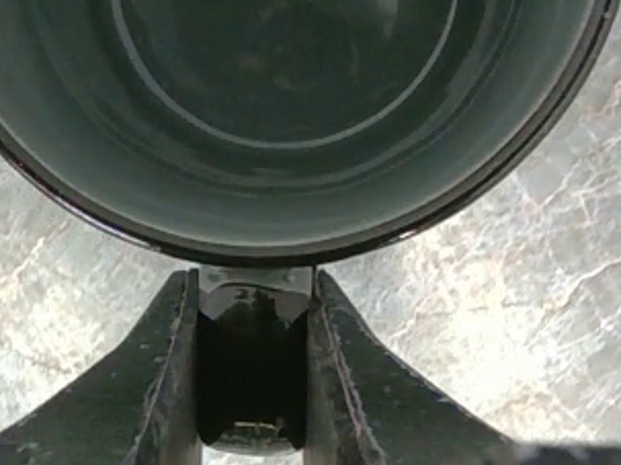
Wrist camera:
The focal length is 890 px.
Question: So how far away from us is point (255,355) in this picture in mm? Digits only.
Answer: 126

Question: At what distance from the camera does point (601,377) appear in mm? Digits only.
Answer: 215

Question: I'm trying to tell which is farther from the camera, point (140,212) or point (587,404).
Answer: point (587,404)

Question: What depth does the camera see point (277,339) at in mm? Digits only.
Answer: 126

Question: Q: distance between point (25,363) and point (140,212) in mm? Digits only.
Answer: 122

